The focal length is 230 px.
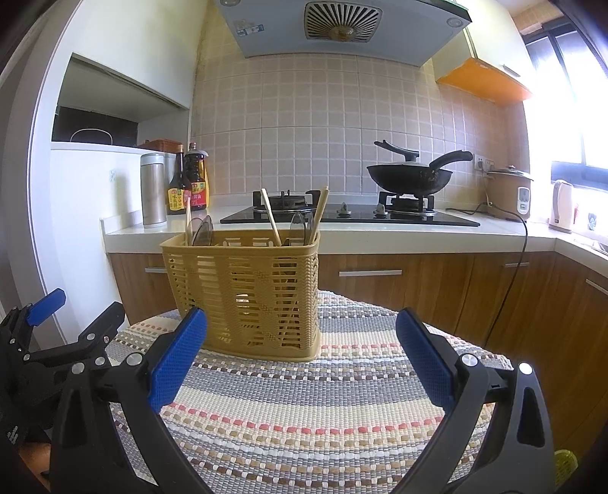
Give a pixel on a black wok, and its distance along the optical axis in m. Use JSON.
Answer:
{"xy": [410, 177], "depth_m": 0.635}

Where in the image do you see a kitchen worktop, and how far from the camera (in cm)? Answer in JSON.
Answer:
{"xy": [380, 236], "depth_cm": 45.9}

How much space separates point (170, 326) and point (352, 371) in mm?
279

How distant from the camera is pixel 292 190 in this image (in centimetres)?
102.6

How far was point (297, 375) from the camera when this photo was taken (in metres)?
0.236

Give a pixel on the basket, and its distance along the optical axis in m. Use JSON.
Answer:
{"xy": [243, 293], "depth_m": 0.236}

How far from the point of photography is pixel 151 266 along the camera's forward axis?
498mm

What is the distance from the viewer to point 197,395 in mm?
196

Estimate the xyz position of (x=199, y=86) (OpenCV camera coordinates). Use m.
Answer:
(-0.519, -0.803, 0.880)

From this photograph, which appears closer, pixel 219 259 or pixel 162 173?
pixel 219 259

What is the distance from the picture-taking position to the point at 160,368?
6.3cm

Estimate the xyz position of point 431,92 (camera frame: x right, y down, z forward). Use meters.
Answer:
(0.651, -0.790, 0.868)

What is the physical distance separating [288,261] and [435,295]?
0.471 m

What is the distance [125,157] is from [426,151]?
4.088ft

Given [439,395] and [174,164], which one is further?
[174,164]

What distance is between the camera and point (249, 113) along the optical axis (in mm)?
929

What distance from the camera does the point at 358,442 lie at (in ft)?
0.482

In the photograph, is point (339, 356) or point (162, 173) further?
point (162, 173)

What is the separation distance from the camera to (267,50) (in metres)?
0.801

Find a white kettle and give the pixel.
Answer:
(562, 205)

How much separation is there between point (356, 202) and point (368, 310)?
727 mm

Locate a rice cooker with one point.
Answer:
(509,192)
